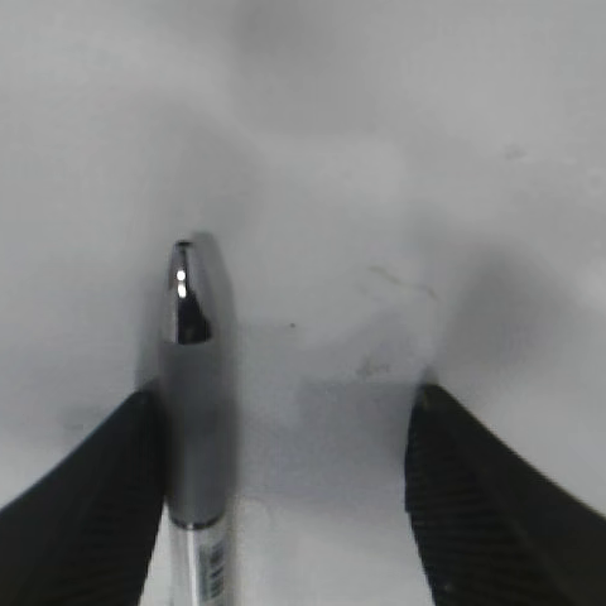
Prompt: For the next grasp on the barrel located at <193, 418>, shift left or shift right?
Response: left

Prompt: So how far away from us is the barrel located at <193, 418> in this picture?
Response: approx. 11.3 cm

